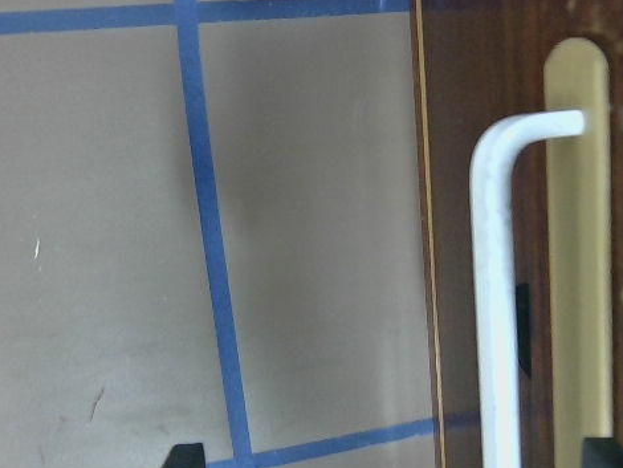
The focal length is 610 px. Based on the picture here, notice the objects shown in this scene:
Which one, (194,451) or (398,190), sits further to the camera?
(398,190)

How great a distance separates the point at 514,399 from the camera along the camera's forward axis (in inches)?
7.42

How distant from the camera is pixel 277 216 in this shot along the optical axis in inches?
12.94

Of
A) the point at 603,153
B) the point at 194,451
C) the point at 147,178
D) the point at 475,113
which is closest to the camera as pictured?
the point at 194,451

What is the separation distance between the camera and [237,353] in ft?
1.105

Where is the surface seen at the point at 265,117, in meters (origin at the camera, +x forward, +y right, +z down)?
(0.319, -0.024, -0.060)

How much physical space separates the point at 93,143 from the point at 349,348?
173 mm

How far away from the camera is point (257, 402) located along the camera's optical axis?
1.126 ft

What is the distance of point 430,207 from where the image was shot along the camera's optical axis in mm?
330

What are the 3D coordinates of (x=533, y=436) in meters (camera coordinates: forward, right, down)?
(0.225, 0.082, 0.075)

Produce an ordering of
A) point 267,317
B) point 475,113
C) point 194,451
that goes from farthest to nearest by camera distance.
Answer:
point 267,317 → point 475,113 → point 194,451

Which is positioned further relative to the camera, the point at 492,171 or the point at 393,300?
the point at 393,300

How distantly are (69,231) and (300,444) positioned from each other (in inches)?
6.73

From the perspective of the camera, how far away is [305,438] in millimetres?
351

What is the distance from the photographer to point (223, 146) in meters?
0.318

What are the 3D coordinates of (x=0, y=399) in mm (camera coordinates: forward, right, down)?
(318, -157, 84)

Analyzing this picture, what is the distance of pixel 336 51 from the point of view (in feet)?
1.050

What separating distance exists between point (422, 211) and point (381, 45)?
0.302 ft

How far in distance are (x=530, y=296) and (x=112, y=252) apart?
8.11 inches

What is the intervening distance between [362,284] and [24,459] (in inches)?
7.81

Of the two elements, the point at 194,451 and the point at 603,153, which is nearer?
the point at 194,451

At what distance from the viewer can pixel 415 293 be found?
349 millimetres

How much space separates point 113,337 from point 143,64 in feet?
0.457
